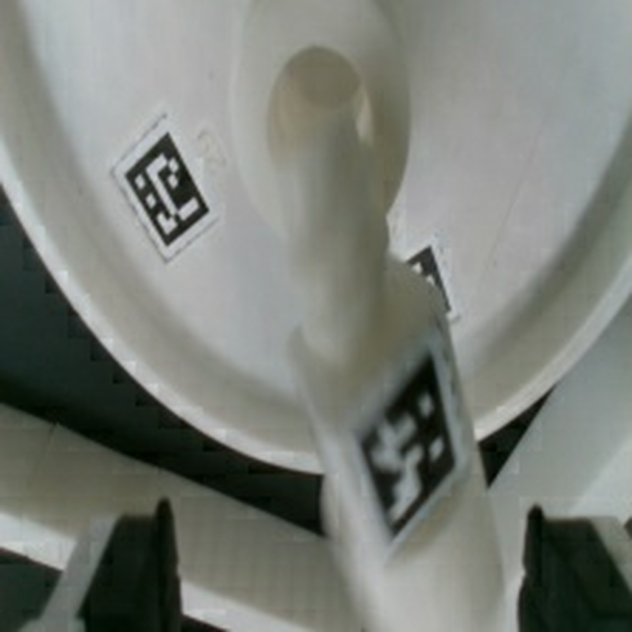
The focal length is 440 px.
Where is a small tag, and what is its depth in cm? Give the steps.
Location: (156, 179)
Endpoints: (134, 205), (191, 175)
Span in pixels = √((191 − 134)² + (205 − 175)²) = 64 px
Actual span ≈ 2.2 cm
Depth = focal length × actual span ÷ span in pixels = 440 × 2.2 ÷ 64 = 15.1 cm
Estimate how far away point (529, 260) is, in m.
0.149
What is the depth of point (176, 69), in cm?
13.0
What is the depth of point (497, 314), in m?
0.161
